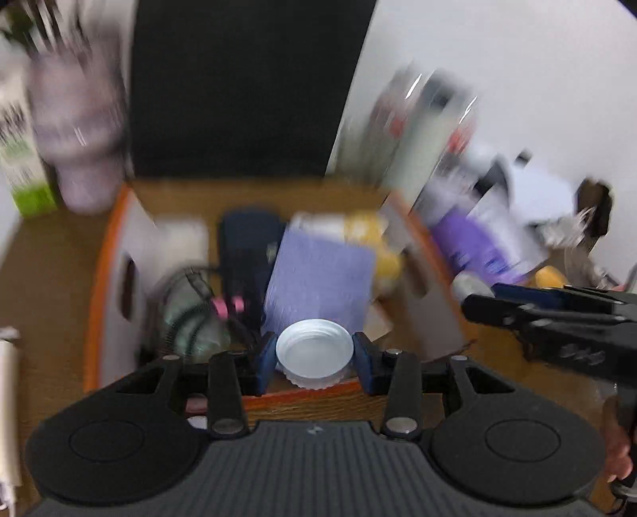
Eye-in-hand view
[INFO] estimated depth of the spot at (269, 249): 30.2 cm.
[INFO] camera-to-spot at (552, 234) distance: 57.8 cm.
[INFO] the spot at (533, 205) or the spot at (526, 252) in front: The spot at (526, 252).
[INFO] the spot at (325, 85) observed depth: 28.9 cm.
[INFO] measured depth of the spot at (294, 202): 34.6 cm.
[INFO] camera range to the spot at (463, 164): 51.5 cm.
